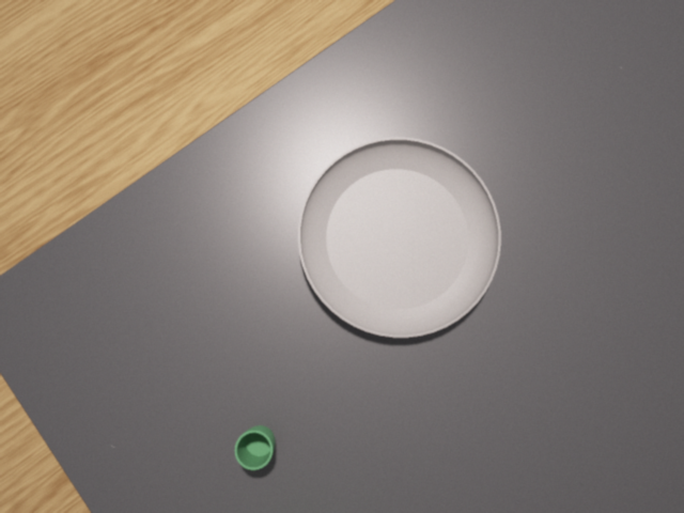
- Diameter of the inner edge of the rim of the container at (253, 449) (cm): 2.9
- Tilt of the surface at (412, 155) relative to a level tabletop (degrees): 26
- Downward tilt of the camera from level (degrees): 82
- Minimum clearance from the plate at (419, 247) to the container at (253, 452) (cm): 12.0
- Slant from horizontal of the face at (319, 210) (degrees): 24
